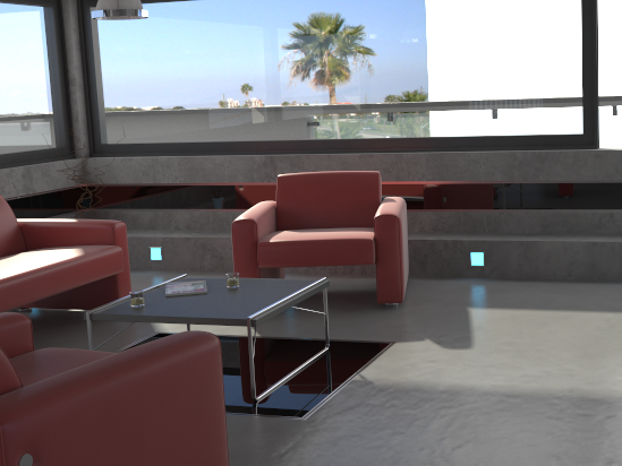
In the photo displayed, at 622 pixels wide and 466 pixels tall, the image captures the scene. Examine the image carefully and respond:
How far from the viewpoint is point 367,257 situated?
6.84 m

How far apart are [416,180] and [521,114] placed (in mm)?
1023

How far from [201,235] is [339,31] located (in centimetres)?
213

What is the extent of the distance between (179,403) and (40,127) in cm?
615

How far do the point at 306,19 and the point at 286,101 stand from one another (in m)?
0.73

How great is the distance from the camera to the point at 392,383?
5.23 meters

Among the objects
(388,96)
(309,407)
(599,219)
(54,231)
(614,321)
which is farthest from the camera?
(388,96)

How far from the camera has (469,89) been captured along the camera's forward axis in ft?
27.0

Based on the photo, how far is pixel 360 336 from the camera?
20.5 ft

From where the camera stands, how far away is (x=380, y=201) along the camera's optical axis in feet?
25.1

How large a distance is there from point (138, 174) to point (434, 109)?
2.81 meters

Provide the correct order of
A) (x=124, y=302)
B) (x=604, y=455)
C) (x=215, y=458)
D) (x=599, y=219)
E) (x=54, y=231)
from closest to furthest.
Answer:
1. (x=215, y=458)
2. (x=604, y=455)
3. (x=124, y=302)
4. (x=54, y=231)
5. (x=599, y=219)

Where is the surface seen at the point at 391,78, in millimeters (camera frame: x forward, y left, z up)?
(8474, -681, 1309)

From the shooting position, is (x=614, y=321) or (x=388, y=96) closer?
(x=614, y=321)

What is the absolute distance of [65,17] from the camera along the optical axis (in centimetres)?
937

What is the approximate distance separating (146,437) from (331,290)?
14.2 ft

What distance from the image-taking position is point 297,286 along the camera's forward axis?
5.78m

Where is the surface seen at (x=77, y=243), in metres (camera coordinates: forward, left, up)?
(7.25, 1.63, -0.08)

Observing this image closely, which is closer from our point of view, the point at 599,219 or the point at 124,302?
the point at 124,302

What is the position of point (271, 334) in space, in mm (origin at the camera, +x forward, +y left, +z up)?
(6451, 248, -645)

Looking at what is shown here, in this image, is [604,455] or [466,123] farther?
[466,123]

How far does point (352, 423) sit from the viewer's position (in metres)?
4.67

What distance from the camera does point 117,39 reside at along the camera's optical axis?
9423 mm
